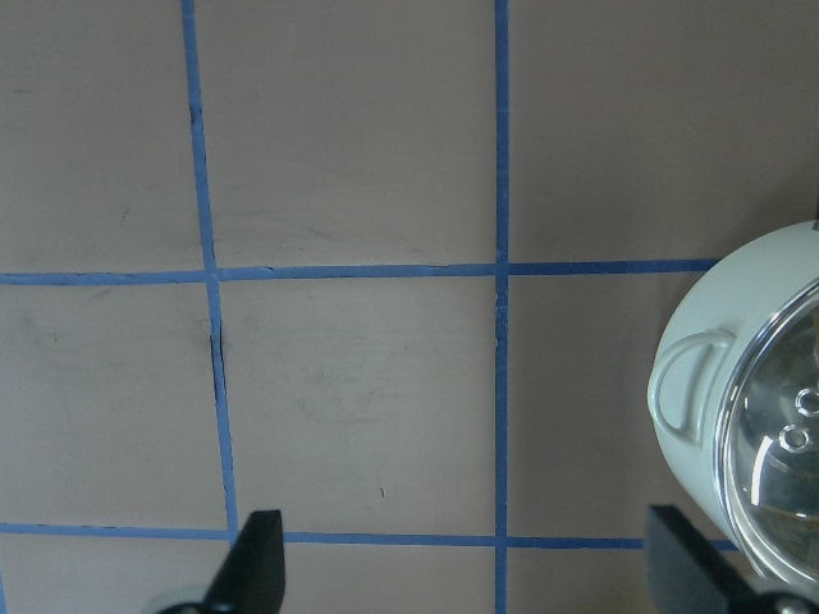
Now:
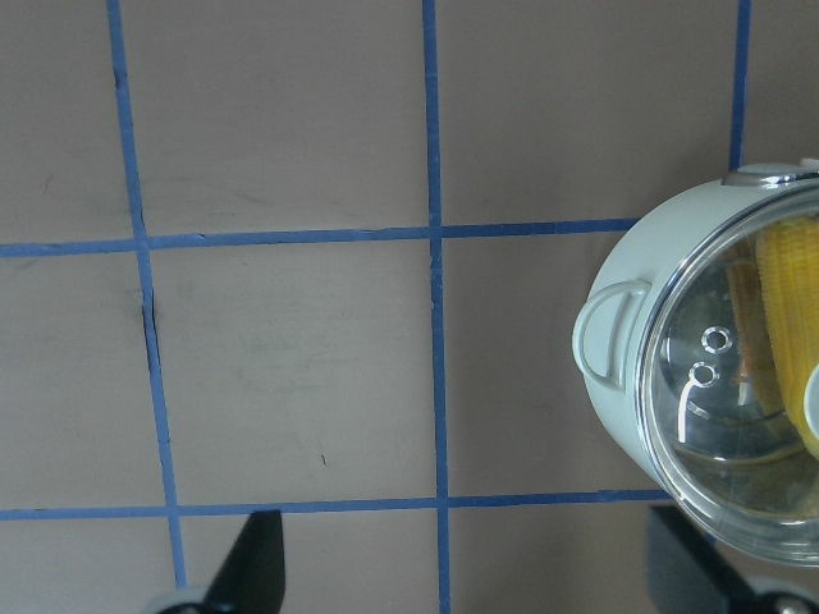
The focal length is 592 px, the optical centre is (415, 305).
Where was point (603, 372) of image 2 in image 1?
[677, 424]
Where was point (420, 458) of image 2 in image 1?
[480, 496]
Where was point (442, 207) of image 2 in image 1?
[509, 245]
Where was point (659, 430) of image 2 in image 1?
[737, 490]
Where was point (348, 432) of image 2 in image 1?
[408, 467]
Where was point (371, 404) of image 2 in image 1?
[432, 440]
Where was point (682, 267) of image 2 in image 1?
[773, 322]
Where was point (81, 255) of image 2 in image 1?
[154, 285]
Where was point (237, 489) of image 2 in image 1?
[296, 517]
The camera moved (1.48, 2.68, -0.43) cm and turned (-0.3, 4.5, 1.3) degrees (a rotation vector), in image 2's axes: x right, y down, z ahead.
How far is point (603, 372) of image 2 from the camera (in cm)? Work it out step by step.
In image 1: (677, 424)
Lens distortion: small
With the camera's turn undone = (677, 424) rotated by (0.3, -4.5, -1.3) degrees = (625, 412)
Shift in y = 412 - 372 = 40 px
Pixels from centre = 412 - 305 = 107 px
Depth = (focal length * move down - pixels from centre * move ahead) / shift = (592 * 2.68 - 107 * (-0.43)) / 40 = (1586.56 - (-46.01)) / 40 = 1632.57 / 40 = 40.8 cm
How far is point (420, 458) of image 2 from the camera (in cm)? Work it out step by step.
In image 1: (480, 496)
Lens distortion: small
With the camera's turn undone = (480, 496) rotated by (0.3, -4.5, -1.3) degrees = (437, 491)
Shift in y = 491 - 458 = 33 px
Pixels from centre = 491 - 305 = 186 px
Depth = (focal length * move down - pixels from centre * move ahead) / shift = (592 * 2.68 - 186 * (-0.43)) / 33 = (1586.56 - (-79.98)) / 33 = 1666.54 / 33 = 50.5 cm
